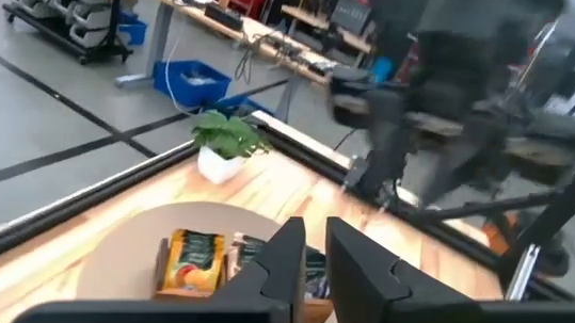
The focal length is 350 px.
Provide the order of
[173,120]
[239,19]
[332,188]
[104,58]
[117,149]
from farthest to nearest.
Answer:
1. [104,58]
2. [173,120]
3. [239,19]
4. [117,149]
5. [332,188]

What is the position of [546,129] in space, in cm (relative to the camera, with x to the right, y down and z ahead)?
(16.6, -2.0, 22.2)

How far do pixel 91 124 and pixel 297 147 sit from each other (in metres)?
1.785

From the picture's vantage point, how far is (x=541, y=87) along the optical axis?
3621mm

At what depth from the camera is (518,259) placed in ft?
2.520

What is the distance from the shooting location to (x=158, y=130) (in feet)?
7.889

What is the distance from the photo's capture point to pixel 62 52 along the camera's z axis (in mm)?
2824

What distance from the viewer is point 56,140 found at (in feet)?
6.287

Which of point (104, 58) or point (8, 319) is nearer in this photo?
point (8, 319)

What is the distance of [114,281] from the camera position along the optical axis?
42.4cm

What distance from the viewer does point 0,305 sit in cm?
35.4

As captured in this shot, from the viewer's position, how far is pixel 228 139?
0.622m

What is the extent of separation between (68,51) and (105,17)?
0.470 m

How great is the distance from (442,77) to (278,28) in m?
4.971

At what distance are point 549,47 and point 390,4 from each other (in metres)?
1.810

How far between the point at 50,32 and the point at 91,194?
296.8 centimetres

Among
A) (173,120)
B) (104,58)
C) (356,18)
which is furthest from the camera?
(356,18)

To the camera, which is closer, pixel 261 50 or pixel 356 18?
pixel 261 50

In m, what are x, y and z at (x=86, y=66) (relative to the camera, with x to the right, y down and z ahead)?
(-1.627, -0.768, 2.795)

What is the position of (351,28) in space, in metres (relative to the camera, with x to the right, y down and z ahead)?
(0.840, -1.750, 4.606)

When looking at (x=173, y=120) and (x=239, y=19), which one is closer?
(x=239, y=19)

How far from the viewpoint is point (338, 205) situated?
31.20 inches
